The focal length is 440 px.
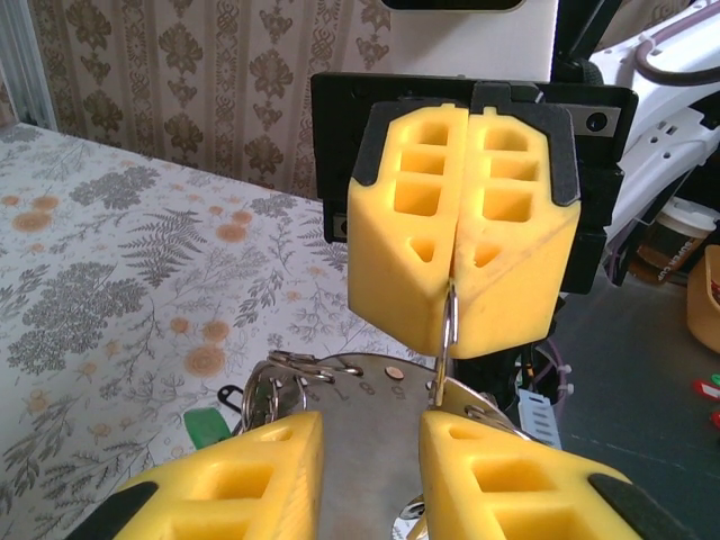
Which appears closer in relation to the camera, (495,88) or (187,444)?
(495,88)

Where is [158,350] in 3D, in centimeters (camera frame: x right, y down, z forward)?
(-21.0, 8.1, 44.4)

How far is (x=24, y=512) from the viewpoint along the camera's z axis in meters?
0.319

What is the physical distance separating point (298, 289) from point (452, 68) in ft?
1.425

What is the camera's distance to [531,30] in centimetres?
13.5

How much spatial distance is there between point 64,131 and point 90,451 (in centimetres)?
65.5

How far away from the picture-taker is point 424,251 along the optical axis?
87 mm

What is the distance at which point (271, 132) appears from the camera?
2.361 feet

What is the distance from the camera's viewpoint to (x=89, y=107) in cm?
74.0

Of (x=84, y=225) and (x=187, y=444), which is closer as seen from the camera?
(x=187, y=444)

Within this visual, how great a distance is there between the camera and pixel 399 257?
0.085m

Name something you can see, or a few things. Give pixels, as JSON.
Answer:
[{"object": "keyring", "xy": [440, 384]}, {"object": "green charm", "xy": [206, 428]}]

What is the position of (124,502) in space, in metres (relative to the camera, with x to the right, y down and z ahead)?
(-0.033, 0.032, 0.060)

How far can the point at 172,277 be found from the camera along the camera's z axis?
1.714 ft

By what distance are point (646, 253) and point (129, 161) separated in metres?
0.859

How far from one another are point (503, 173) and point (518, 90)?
3.8 cm

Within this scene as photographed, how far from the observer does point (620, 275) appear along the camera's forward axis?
0.733 m

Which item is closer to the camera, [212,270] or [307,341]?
[307,341]
